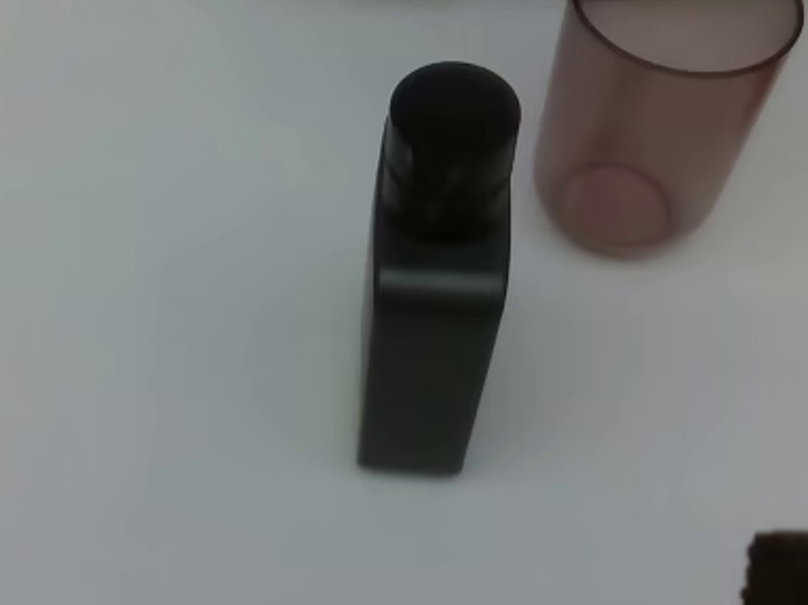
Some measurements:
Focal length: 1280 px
Sweeping your eyes across the image from left to right, which do you reach first, the mauve cup or the dark pump bottle at <444, 176>? the dark pump bottle
If air were blown at the mauve cup from the photo's middle outward, which way would the mauve cup be pushed, right or left? right
